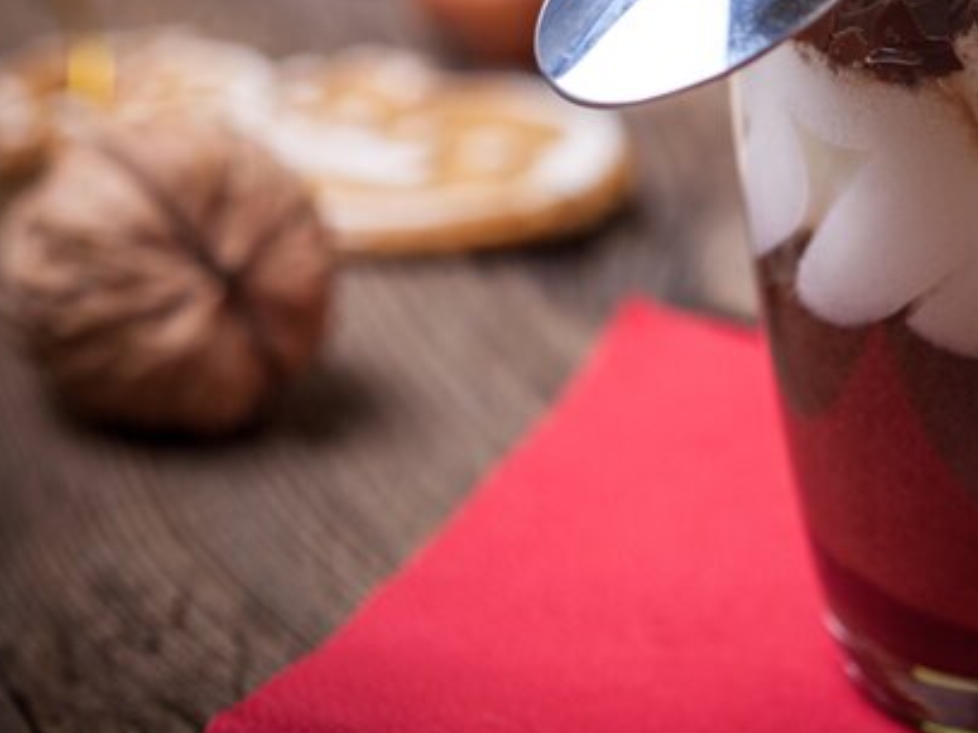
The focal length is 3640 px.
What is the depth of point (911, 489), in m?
0.35
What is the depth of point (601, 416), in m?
0.42
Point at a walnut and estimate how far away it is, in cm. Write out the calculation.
Location: (167, 275)
Endpoints: (1, 231), (325, 318)
Apparent span = √((325 - 1)² + (318 - 231)²) = 335 px
True span ≈ 3.9 cm
Distance from the camera = focal length × true span / apparent span = 3640 × 3.9 / 335 = 42.4 cm
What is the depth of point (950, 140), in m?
0.33
